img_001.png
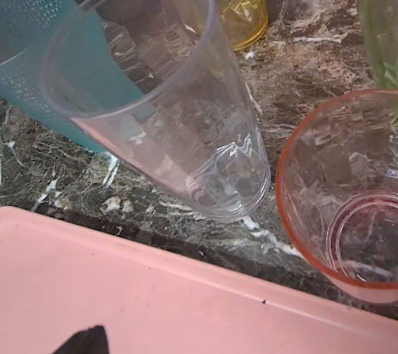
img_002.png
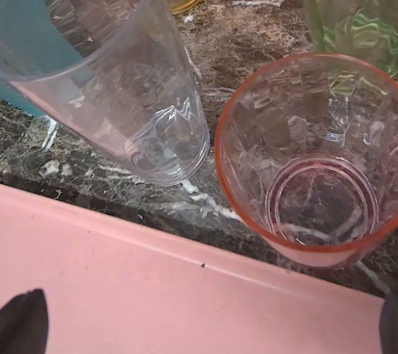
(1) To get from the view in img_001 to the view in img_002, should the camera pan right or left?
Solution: Right.
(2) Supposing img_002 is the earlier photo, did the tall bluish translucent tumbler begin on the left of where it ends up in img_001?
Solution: Yes.
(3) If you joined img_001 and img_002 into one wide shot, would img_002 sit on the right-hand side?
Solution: Yes.
